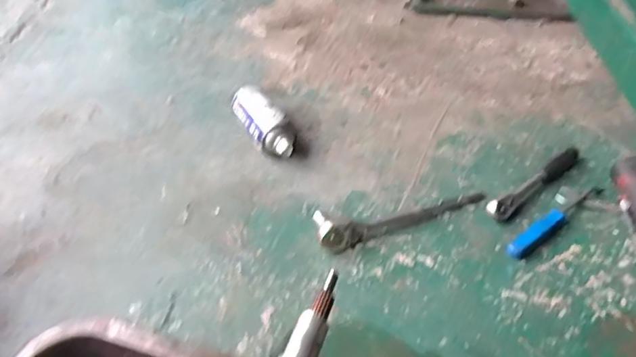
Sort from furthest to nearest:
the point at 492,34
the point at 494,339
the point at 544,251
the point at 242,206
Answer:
the point at 492,34 > the point at 242,206 > the point at 544,251 > the point at 494,339

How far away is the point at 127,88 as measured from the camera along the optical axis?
102.8 cm

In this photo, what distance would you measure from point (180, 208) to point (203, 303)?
0.592 feet

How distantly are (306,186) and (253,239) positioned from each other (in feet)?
0.431

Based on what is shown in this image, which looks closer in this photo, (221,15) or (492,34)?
(492,34)

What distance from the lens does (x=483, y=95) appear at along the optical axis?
93.6 centimetres

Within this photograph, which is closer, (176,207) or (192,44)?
(176,207)

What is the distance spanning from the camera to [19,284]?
0.700 m

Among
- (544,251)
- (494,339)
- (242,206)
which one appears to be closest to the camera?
(494,339)

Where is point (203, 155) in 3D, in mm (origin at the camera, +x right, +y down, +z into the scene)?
(-187, -38, 880)

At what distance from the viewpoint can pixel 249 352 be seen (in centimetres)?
59.9

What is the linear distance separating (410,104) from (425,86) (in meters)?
0.062

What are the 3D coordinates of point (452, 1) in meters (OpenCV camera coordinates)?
(0.304, -0.401, 1.221)

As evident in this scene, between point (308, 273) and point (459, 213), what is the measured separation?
0.746 feet

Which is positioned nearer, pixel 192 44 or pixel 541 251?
pixel 541 251

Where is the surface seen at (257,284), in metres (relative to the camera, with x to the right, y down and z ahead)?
(-0.076, 0.134, 0.677)

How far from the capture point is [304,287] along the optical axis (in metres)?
0.664

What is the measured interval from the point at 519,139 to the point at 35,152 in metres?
0.807

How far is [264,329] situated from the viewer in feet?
2.058

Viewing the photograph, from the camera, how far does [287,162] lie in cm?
85.0

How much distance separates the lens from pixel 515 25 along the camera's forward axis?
1.126 m

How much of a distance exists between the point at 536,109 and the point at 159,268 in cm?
65.4

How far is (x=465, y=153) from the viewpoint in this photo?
0.839m
